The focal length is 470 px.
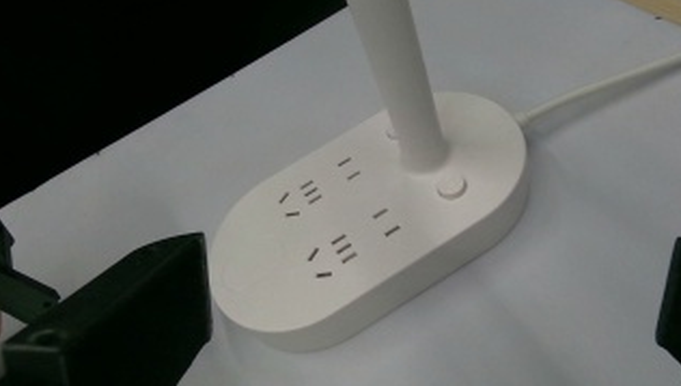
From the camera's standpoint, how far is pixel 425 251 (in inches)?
8.41

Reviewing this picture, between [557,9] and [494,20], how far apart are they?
0.044 meters

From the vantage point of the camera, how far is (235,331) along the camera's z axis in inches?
10.26

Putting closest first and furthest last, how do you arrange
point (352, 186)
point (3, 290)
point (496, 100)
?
point (3, 290), point (352, 186), point (496, 100)

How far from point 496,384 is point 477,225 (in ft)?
0.235

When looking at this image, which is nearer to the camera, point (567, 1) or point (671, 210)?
point (671, 210)

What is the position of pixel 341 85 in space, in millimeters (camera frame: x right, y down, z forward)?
(2, -81, 360)

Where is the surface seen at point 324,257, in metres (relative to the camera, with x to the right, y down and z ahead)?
(-0.007, 0.032, 0.231)

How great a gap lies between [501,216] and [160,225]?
232 millimetres

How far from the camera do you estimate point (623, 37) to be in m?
0.290

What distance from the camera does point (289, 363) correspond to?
9.38 inches

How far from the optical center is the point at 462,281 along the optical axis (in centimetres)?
23.0

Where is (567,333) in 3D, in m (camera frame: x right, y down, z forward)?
(0.101, 0.062, 0.197)

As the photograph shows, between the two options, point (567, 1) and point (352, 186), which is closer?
point (352, 186)

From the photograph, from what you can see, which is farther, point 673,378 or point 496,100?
point 496,100

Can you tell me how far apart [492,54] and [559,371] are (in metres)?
0.220

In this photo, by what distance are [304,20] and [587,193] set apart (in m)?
0.358

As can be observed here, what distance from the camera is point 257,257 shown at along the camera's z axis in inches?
9.65

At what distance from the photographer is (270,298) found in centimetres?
22.7

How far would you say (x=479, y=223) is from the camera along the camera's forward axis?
215mm

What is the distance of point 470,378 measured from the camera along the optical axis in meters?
0.201

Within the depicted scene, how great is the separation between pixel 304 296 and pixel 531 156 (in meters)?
0.149

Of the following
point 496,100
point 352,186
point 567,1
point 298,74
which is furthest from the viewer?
point 298,74
